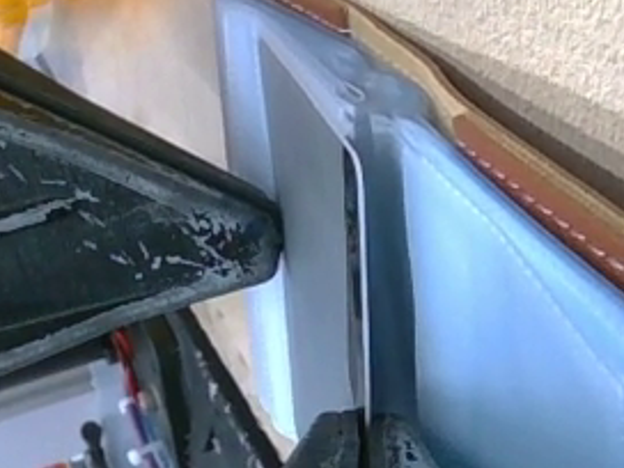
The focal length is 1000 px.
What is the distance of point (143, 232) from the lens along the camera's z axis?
174mm

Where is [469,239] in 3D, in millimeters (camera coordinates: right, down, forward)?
(19, 1, 118)

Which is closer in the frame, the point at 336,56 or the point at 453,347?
the point at 453,347

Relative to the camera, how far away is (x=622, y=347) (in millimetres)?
92

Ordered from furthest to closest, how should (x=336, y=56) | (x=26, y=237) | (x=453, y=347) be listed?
(x=26, y=237) > (x=336, y=56) > (x=453, y=347)

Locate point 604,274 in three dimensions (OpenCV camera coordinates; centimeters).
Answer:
(2.9, 0.4, 9.8)

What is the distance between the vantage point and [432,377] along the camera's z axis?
5.35 inches

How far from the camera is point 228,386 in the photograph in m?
0.328

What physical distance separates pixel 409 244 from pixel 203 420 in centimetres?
24.8

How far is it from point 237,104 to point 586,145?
0.096 m

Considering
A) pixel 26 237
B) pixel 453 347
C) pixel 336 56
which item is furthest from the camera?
pixel 26 237

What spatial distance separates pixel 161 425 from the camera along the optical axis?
1.433ft

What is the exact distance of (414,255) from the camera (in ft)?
0.439

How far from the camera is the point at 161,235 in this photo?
174 millimetres

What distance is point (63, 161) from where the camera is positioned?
0.547ft

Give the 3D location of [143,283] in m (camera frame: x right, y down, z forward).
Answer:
(-0.029, 0.009, 0.177)

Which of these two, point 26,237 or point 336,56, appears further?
point 26,237

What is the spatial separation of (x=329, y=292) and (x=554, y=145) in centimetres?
6.2

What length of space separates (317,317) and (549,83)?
76 mm

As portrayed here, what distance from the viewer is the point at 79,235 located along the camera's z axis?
6.83 inches

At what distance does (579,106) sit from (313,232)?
6.7 cm

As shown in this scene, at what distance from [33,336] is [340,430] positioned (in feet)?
0.233

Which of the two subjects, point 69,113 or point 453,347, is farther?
point 69,113
